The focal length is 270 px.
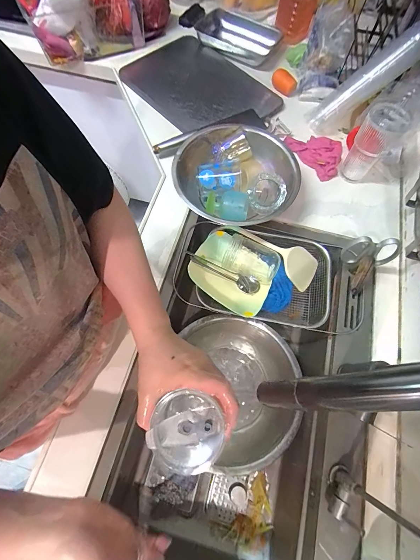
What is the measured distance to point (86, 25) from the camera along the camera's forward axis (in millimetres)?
808

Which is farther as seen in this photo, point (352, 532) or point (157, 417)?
point (352, 532)

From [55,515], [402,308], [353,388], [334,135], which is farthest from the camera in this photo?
[334,135]

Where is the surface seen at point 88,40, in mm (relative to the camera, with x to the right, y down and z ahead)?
(-371, -731, 834)

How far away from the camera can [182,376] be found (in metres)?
0.318

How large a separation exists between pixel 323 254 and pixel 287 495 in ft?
1.820

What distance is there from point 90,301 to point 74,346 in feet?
0.210

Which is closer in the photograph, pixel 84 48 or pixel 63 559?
pixel 63 559

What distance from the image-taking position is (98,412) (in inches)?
19.69

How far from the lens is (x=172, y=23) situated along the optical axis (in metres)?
0.993

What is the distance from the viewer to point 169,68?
874 mm

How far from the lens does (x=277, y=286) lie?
0.666m

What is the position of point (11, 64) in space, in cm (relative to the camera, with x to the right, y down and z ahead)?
(-25.3, -27.6, 35.2)

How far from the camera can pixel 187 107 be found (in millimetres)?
784

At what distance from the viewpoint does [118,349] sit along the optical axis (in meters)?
0.541

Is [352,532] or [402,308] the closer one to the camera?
[352,532]

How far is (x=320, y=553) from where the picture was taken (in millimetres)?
479

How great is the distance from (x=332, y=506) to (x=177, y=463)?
1.014ft

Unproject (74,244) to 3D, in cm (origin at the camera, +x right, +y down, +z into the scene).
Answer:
(-13.7, -3.6, 27.8)

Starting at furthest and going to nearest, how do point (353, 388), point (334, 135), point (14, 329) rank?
point (334, 135) > point (14, 329) > point (353, 388)

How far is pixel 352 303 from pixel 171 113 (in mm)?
694

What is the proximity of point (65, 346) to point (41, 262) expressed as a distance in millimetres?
121

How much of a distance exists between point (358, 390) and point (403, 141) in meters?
0.842
